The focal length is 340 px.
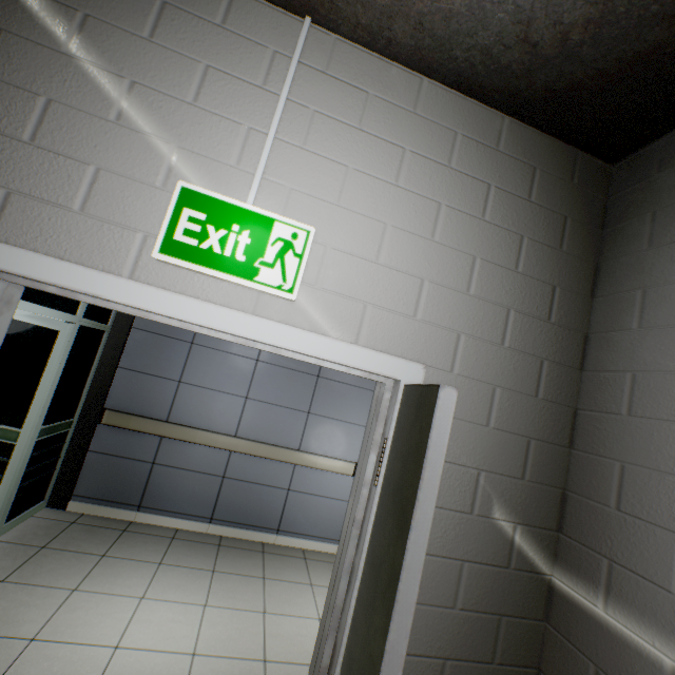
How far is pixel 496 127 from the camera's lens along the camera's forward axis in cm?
148

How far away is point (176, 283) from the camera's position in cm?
112

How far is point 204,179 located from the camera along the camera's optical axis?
117 centimetres

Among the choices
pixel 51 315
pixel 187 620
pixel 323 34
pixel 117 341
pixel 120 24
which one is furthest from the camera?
pixel 117 341

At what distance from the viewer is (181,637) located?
8.04ft

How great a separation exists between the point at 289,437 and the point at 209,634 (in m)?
2.05

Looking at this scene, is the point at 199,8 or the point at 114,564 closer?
the point at 199,8

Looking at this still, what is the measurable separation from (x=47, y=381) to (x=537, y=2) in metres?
4.09

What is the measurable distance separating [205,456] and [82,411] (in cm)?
143

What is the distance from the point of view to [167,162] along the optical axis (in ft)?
3.78

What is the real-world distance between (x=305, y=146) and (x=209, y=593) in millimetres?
3581

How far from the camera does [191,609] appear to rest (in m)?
2.74

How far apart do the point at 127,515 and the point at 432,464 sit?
14.1ft

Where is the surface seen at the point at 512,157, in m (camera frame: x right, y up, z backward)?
(0.77, 0.79, -1.48)

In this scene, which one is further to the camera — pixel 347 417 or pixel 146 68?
pixel 347 417

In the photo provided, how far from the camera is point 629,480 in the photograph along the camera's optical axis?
1175 mm

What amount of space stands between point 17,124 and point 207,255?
2.29ft

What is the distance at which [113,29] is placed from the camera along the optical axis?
115cm

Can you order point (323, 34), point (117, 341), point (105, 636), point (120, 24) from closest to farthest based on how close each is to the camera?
point (120, 24) < point (323, 34) < point (105, 636) < point (117, 341)

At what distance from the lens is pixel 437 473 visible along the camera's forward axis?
85 centimetres

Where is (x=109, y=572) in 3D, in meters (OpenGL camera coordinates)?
(-1.98, -2.03, -2.92)

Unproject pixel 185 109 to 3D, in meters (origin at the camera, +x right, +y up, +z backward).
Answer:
(-0.53, 0.80, -1.18)

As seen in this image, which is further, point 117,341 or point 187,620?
point 117,341
